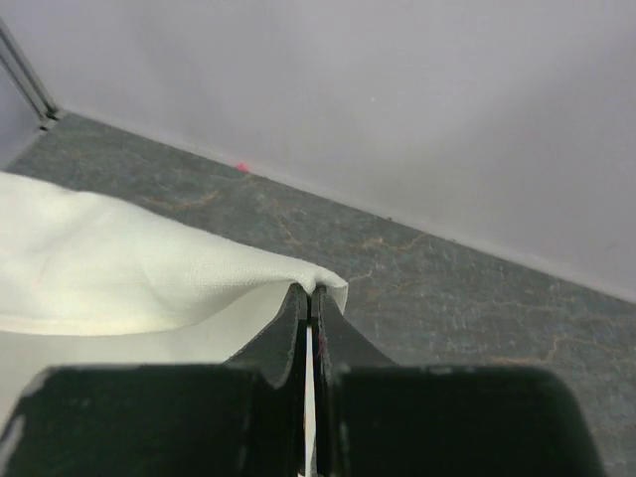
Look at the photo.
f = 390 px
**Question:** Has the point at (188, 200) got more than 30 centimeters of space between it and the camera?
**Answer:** yes

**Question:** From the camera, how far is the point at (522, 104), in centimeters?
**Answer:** 42.1 centimeters

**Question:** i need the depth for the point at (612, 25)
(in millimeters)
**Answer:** 338 millimeters

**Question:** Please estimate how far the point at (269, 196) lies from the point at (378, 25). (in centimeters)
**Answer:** 31.2 centimeters

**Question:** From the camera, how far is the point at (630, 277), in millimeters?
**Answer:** 560 millimeters

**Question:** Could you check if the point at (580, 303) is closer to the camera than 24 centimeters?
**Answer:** no

